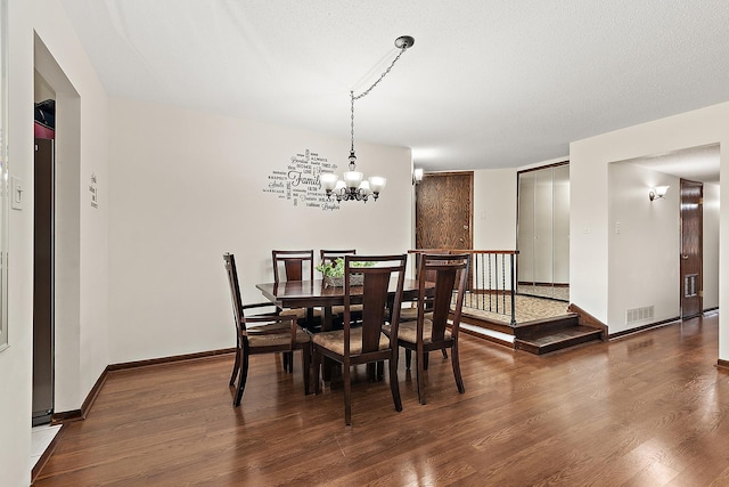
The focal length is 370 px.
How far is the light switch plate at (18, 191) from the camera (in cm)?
150.6
